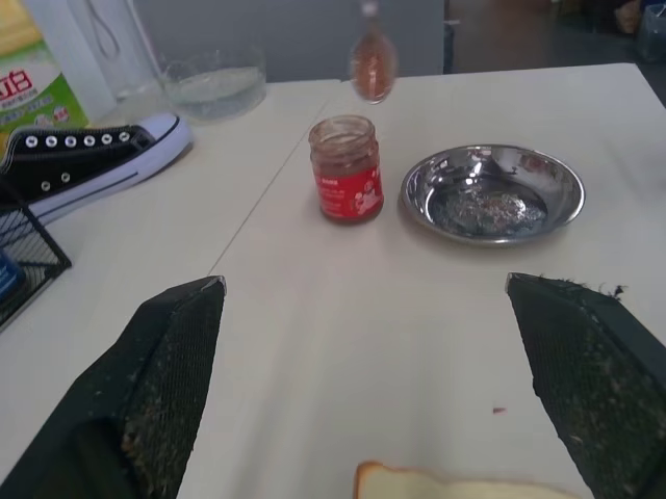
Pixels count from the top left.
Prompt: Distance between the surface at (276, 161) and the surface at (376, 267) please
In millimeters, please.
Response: 226

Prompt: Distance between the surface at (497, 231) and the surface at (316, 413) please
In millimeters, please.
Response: 195

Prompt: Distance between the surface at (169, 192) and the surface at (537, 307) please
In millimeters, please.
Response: 456

